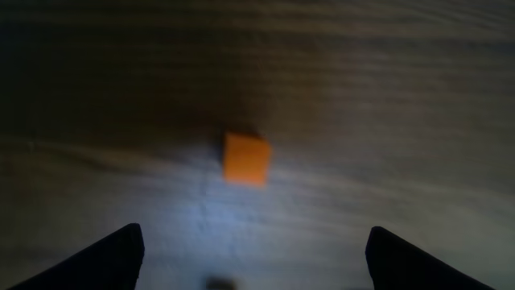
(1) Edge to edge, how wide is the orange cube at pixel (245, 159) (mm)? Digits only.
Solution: 29
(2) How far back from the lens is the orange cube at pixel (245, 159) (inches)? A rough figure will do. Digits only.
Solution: 6
